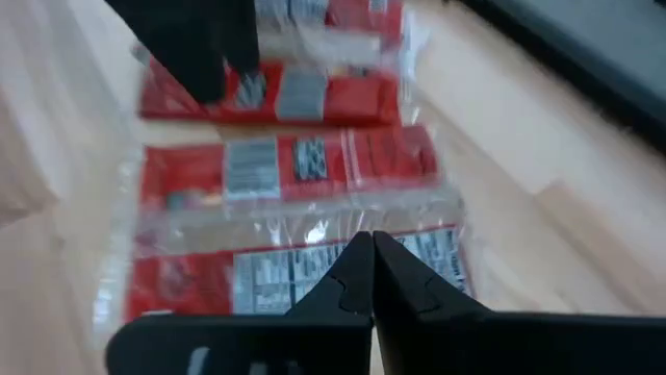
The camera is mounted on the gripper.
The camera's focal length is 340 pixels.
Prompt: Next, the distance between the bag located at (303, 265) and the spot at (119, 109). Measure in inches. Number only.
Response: 6.9

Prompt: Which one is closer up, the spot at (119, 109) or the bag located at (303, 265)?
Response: bag located at (303, 265)

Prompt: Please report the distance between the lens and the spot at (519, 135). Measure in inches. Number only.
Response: 8.6

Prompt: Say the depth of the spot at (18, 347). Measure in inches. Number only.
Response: 5.9

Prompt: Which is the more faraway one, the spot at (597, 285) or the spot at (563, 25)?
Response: spot at (563, 25)

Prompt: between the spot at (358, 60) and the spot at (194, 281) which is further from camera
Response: spot at (358, 60)

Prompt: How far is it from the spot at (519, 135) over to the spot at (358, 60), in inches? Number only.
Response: 4.6

